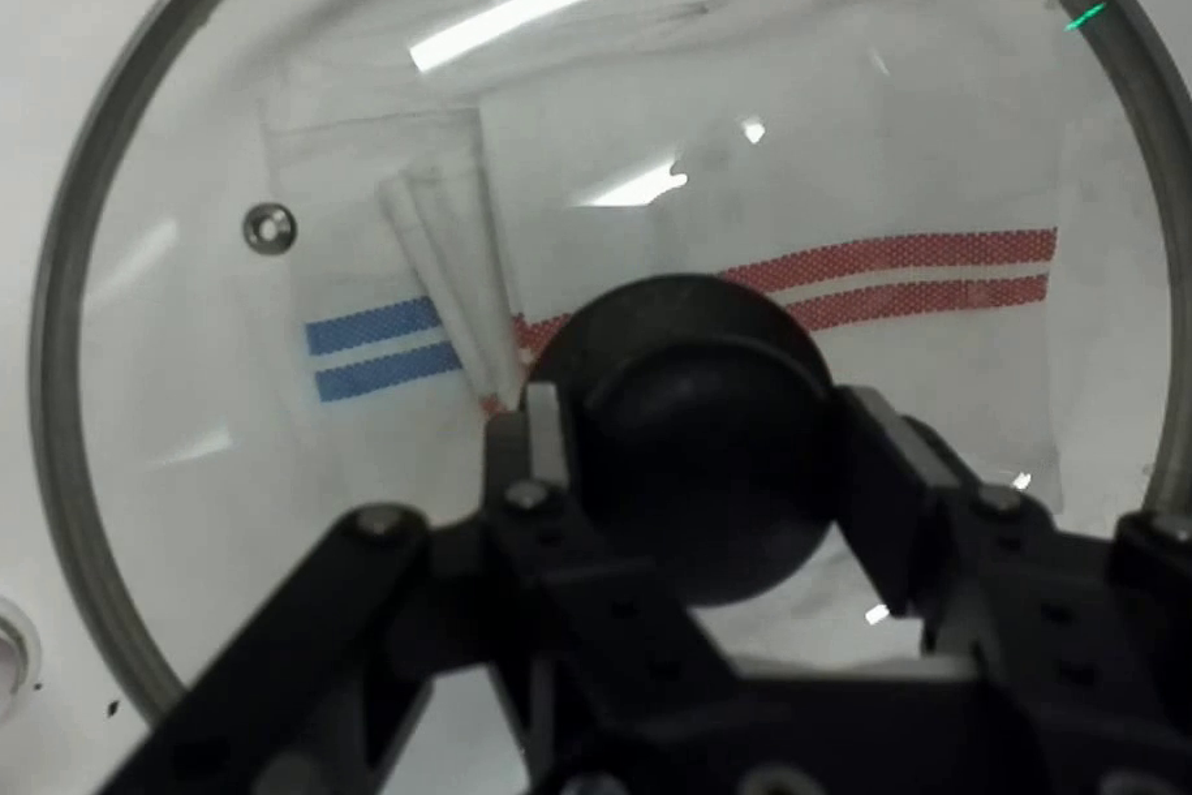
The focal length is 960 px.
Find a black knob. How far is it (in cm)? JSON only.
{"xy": [687, 441], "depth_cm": 15.4}
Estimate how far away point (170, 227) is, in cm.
30.0
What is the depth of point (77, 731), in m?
0.340
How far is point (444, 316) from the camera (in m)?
0.296
